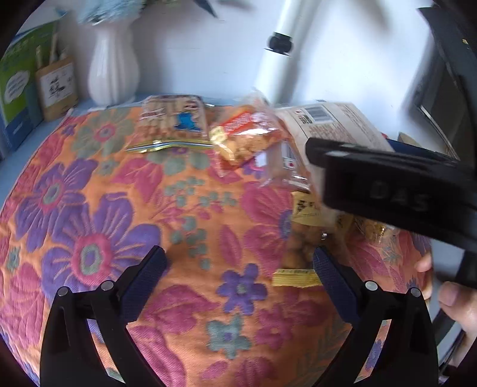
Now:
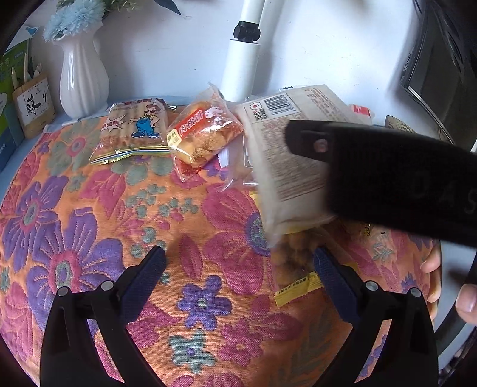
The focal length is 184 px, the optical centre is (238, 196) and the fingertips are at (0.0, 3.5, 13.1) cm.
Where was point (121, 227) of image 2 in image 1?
[159, 214]
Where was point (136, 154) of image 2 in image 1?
[176, 146]
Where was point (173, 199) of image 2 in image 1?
[212, 192]
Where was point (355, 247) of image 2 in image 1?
[368, 248]
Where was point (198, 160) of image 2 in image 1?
[238, 159]
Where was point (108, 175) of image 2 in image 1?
[144, 164]
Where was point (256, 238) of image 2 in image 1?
[288, 232]
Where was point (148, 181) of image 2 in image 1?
[186, 173]
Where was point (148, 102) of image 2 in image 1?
[186, 98]
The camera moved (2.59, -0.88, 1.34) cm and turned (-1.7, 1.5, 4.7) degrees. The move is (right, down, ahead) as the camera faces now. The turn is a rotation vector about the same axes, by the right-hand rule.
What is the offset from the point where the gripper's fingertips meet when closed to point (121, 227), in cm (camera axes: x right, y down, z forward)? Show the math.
Same point in image 1: (159, 214)
Lens distortion: too large to triangulate
Estimated depth ≈ 11.6 cm
Right of the camera ≈ -8.8 cm
Down from the camera ≈ 2.4 cm
From the fingertips = (right, down, depth) - fingertips = (-8.8, 2.4, 11.6) - (0.0, 3.5, 13.1) = (-8.8, -1.1, -1.5) cm
Is that point where the fingertips would close? no
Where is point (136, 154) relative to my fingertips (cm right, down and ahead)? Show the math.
Same point in image 1: (176, 146)
Lens distortion: too large to triangulate
Estimated depth ≈ 15.3 cm
Right of the camera ≈ -9.7 cm
Down from the camera ≈ -3.9 cm
From the fingertips = (right, down, depth) - fingertips = (-9.7, -3.9, 15.3) - (0.0, 3.5, 13.1) = (-9.7, -7.4, 2.2) cm
Is that point where the fingertips would close? no
